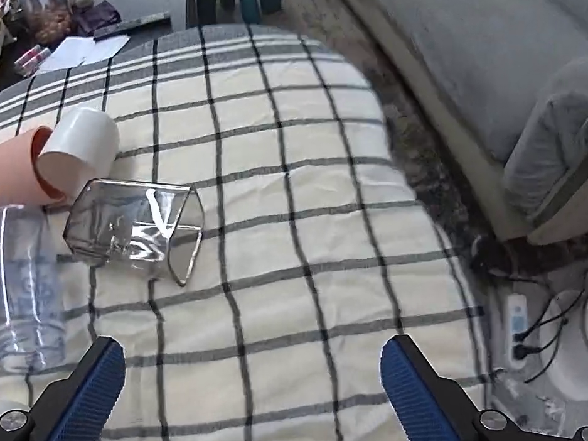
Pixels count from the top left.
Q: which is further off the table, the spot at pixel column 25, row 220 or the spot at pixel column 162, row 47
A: the spot at pixel column 25, row 220
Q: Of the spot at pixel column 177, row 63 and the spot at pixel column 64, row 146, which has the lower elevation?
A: the spot at pixel column 177, row 63
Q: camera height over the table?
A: about 270 millimeters
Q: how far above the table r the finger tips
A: about 140 millimeters
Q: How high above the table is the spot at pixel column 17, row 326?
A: about 54 millimeters
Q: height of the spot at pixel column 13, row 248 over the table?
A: about 57 millimeters
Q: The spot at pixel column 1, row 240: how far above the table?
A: about 58 millimeters
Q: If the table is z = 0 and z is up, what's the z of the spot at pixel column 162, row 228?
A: about 50 millimeters
